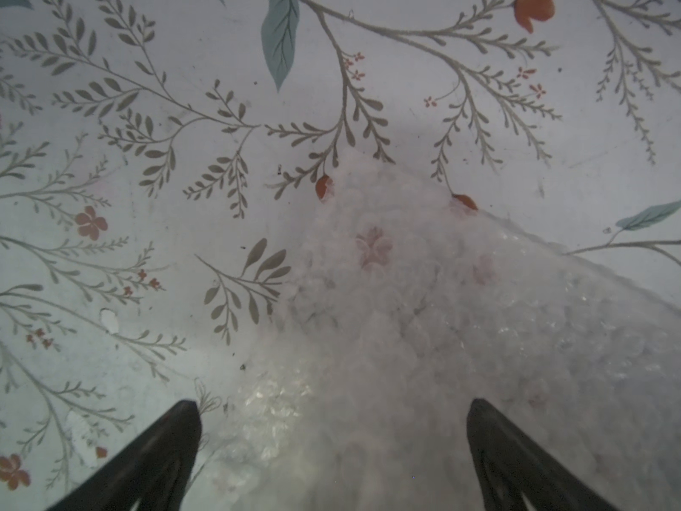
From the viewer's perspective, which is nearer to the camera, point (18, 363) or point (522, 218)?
point (522, 218)

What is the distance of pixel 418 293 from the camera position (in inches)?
4.59

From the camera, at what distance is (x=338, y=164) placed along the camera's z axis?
0.117 meters

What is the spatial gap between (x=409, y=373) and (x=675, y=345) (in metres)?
0.099

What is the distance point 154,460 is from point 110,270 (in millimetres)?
93

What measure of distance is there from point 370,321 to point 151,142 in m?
0.118

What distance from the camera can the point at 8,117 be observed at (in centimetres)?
12.9

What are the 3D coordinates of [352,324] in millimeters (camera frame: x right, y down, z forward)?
(5, 27, 120)

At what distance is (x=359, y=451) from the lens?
122mm

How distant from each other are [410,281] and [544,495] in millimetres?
69

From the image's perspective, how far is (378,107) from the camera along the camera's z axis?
11.4 centimetres

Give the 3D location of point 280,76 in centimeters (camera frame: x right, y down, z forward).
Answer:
(-2.5, -6.9, 11.7)

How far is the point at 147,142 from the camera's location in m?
0.124

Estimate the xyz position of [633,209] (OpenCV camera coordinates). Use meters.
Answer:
(0.110, -0.016, 0.107)

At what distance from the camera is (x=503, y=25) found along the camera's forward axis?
0.107m

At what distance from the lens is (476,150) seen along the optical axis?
111 millimetres

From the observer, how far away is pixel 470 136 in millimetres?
111

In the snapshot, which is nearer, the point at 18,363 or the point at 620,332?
the point at 620,332

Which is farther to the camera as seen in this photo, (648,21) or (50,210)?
(50,210)

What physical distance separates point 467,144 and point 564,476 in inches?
3.90

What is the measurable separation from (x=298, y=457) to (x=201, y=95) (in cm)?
15.2
